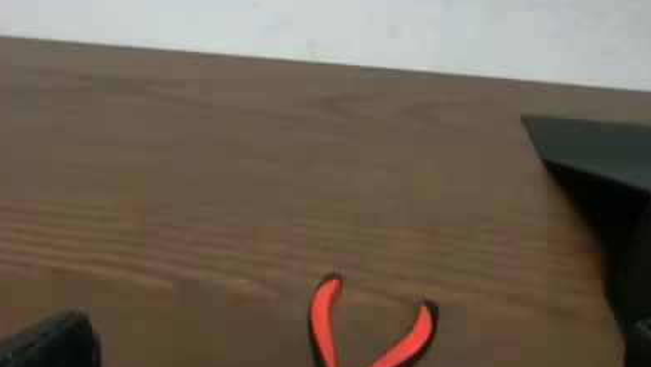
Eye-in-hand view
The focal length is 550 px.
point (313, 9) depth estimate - 56.8 cm
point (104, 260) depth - 34.9 cm
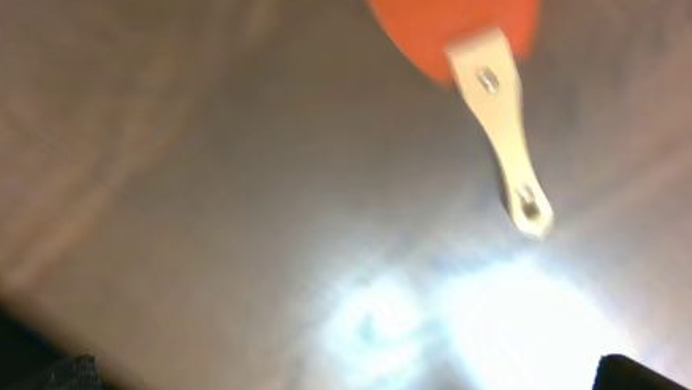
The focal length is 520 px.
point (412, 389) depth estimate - 38.7 cm
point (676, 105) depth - 31.6 cm
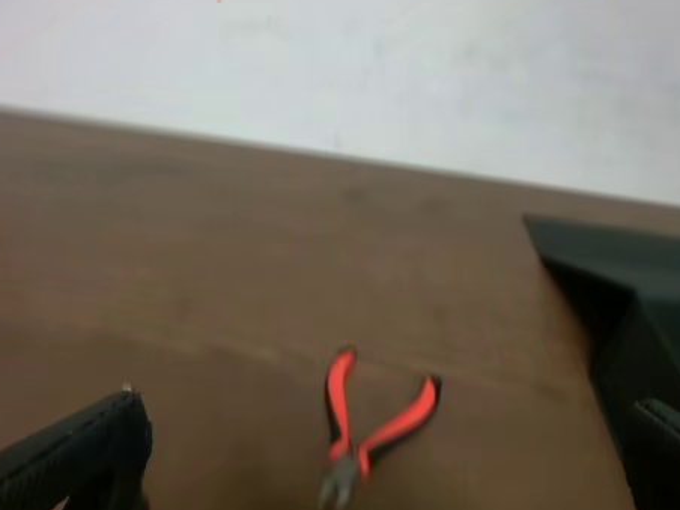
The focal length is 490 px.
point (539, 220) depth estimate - 51.9 cm
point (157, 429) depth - 28.2 cm
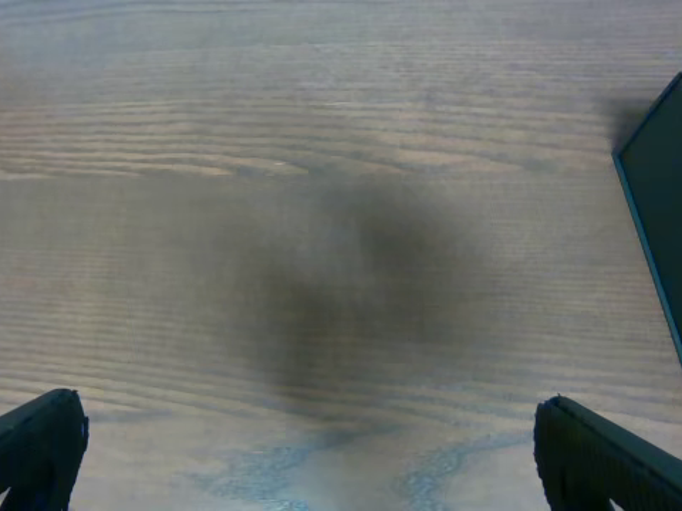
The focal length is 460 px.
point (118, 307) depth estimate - 32.1 cm
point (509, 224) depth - 33.3 cm
